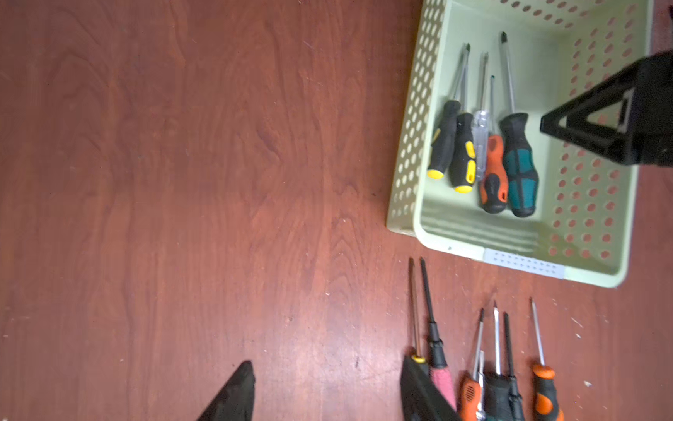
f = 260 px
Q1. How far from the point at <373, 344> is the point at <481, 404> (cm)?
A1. 13.8 centimetres

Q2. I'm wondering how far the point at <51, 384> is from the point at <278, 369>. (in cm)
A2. 20.1 centimetres

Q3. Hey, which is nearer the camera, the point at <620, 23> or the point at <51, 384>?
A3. the point at <51, 384>

